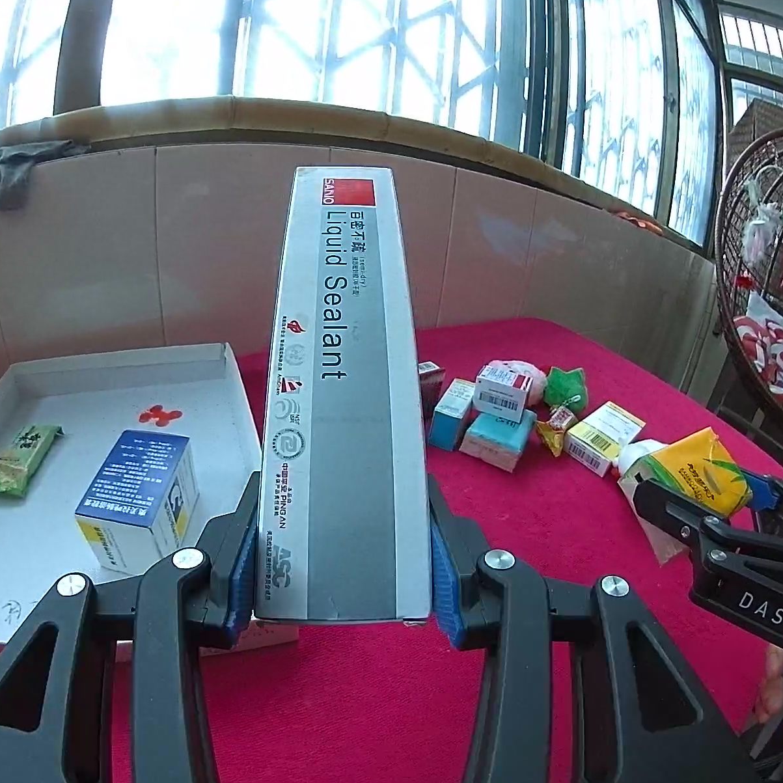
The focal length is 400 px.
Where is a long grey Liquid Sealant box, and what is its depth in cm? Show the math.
Location: (345, 381)
Edge pixels: (267, 395), (419, 395)
Size in pixels = 419 − 267 = 152 px
Real size ≈ 4.1 cm
Distance from the camera = focal length × real size / size in pixels = 400 × 4.1 / 152 = 10.8 cm
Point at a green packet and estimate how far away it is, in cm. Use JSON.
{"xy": [19, 458], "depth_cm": 24.4}
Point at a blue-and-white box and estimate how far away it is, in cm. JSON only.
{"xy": [140, 497], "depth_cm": 19.2}
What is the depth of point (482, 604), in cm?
7.0
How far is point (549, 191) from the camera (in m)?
0.650
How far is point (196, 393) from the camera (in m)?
0.378
